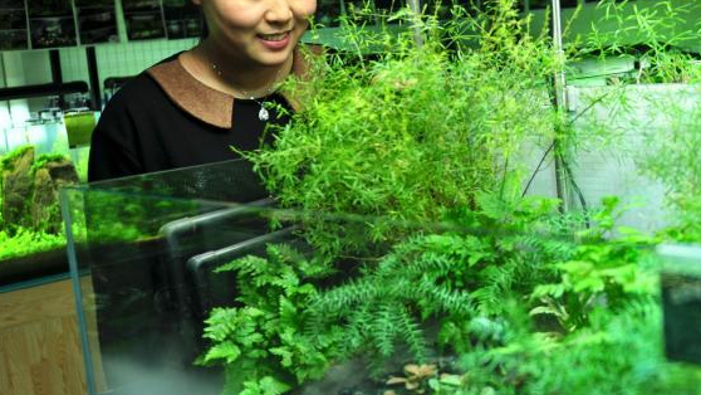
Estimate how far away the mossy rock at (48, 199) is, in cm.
290.6
